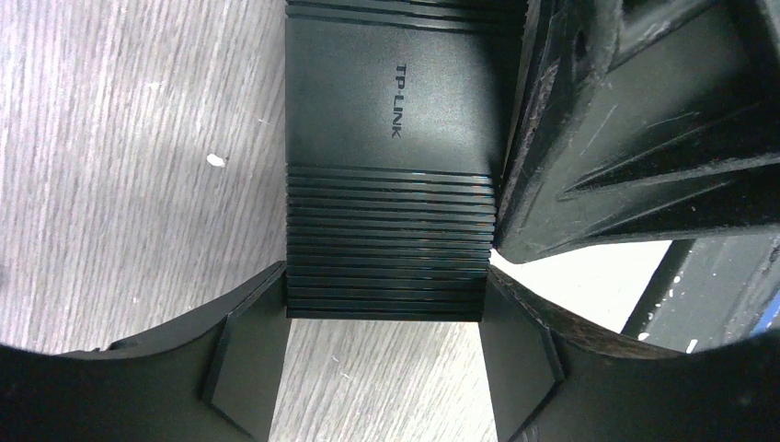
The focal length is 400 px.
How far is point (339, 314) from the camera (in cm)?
12.8
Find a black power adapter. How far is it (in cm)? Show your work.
Position in the image: (402, 66)
Endpoints: (287, 160), (502, 160)
Span in pixels = 502 - 287 = 215 px
Real span ~ 6.4 cm
Depth = focal length * real span / span in pixels = 400 * 6.4 / 215 = 11.9 cm
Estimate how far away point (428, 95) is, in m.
0.113
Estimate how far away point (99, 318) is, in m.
0.146
